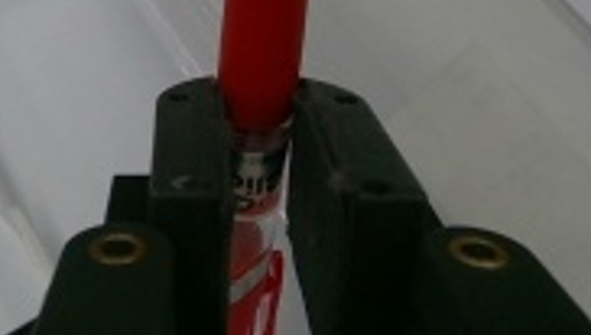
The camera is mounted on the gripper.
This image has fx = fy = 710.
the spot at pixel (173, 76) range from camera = 8 inches.
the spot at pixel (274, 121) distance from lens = 4 inches.
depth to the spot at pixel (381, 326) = 3 inches.
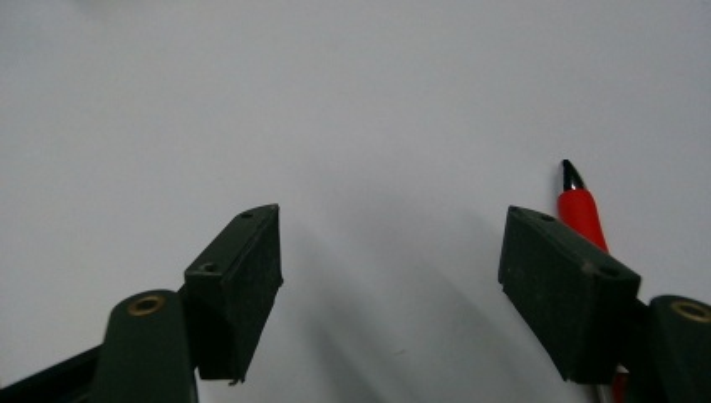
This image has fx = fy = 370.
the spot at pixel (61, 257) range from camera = 5 inches.
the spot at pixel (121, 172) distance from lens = 6 inches.
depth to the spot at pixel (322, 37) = 8 inches.
